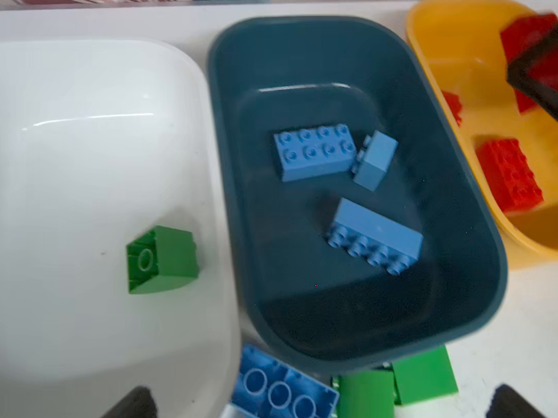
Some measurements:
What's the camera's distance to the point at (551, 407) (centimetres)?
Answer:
22.7
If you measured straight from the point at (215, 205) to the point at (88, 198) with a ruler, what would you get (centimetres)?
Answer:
11.9
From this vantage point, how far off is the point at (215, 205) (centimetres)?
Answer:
20.2
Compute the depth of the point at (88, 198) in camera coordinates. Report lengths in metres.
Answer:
0.266
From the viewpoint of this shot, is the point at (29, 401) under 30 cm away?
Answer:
Yes.
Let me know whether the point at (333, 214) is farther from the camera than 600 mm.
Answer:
No.
